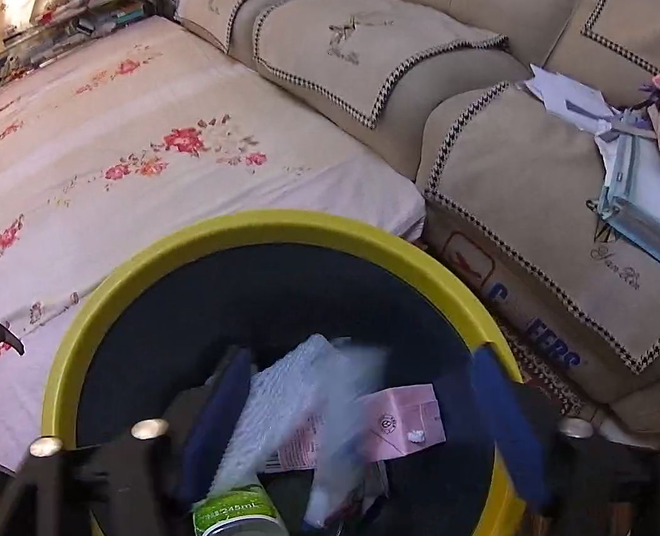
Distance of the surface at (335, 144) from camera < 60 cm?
no
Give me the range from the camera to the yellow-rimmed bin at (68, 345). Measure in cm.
14.9 cm
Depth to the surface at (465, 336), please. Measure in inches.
6.9 in
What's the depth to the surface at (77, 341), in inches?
6.0 in
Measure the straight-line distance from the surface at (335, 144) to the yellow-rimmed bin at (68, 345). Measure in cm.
89.9 cm
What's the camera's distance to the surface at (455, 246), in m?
0.851 m
